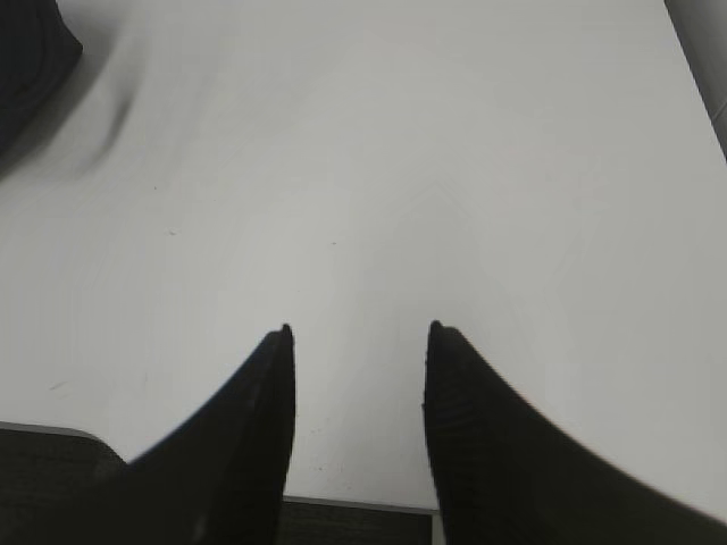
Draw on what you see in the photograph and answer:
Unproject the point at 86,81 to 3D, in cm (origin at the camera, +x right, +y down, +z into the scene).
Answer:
(-23.6, -14.5, 47.6)

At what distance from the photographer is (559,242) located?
1.335 ft

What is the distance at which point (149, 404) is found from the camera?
1.071 feet

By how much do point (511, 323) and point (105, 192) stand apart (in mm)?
304

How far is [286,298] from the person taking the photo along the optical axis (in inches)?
14.58

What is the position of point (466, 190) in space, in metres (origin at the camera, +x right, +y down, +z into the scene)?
(0.077, -0.048, 0.430)

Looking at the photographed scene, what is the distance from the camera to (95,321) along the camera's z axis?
35.4 cm

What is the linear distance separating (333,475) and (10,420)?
0.607ft

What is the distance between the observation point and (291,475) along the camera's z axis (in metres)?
0.309

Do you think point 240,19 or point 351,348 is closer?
point 351,348

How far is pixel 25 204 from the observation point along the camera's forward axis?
0.402 meters

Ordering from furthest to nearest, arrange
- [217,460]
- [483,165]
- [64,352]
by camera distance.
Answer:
1. [483,165]
2. [64,352]
3. [217,460]

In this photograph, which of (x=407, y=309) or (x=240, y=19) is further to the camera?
(x=240, y=19)

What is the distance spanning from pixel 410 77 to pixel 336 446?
1.077 feet

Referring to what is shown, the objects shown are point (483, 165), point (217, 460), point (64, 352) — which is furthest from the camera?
point (483, 165)

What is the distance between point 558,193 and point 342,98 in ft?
0.644

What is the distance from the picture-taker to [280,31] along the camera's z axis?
52.7 centimetres

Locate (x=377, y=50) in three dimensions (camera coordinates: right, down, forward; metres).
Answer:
(0.011, -0.187, 0.519)

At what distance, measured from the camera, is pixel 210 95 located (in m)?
0.474

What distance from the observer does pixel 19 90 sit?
0.366 metres

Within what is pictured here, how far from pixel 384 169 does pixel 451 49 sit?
16.7cm

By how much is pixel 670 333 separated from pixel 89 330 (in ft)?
1.227

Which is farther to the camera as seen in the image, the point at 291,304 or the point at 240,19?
the point at 240,19
